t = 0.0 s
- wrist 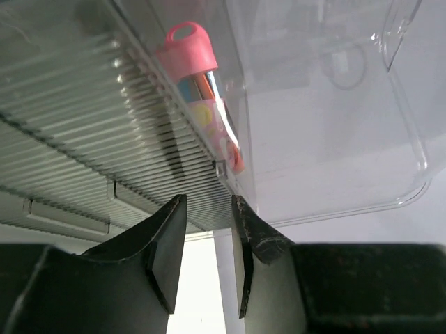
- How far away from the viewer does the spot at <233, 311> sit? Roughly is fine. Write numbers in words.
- sixty-eight centimetres
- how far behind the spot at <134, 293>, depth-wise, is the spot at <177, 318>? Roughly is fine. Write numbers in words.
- thirty-five centimetres
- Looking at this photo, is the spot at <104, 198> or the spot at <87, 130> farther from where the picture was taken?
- the spot at <104, 198>
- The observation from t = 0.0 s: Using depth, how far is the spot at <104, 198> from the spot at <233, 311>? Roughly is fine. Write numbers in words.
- sixty-three centimetres
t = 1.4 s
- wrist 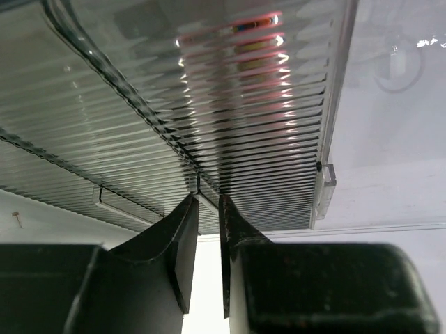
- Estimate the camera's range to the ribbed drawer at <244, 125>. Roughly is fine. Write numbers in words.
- ten centimetres
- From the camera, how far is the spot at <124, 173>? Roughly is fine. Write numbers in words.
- fourteen centimetres
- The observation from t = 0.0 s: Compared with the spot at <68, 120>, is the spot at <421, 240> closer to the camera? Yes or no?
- no
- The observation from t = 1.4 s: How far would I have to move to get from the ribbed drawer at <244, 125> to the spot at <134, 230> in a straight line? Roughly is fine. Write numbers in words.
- eighteen centimetres
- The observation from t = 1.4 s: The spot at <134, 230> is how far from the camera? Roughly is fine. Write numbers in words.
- twenty-five centimetres
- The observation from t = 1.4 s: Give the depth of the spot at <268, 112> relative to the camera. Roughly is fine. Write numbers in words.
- nine centimetres
